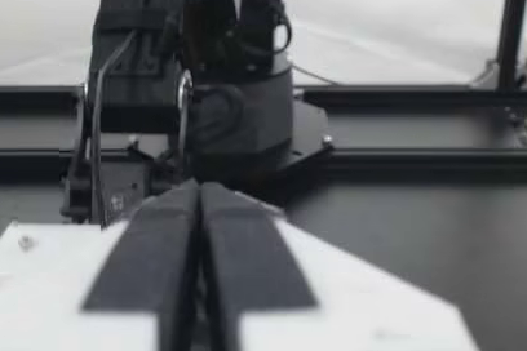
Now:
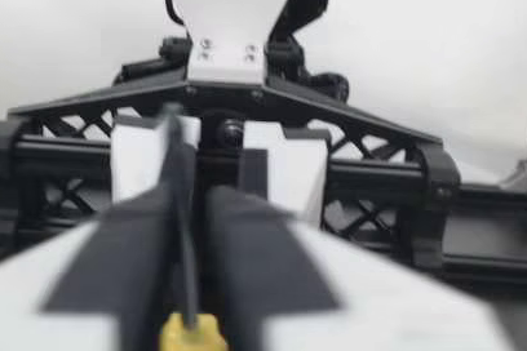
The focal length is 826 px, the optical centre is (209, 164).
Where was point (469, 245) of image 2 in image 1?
[446, 139]
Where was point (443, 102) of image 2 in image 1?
[417, 11]
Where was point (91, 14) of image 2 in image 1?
out of view
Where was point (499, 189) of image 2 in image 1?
[469, 87]
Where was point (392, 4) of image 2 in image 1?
out of view
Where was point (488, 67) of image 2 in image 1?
out of view
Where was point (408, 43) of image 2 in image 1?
out of view
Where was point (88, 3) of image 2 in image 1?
out of view
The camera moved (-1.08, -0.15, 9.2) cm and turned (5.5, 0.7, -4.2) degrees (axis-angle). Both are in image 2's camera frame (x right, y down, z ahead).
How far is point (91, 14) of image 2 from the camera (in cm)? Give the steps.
Same point in image 1: out of view, so can't triangulate
Depth by eye ≈ 89.5 cm
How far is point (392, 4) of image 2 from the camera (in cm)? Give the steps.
Same point in image 1: out of view, so can't triangulate
Depth by eye ≈ 86.3 cm
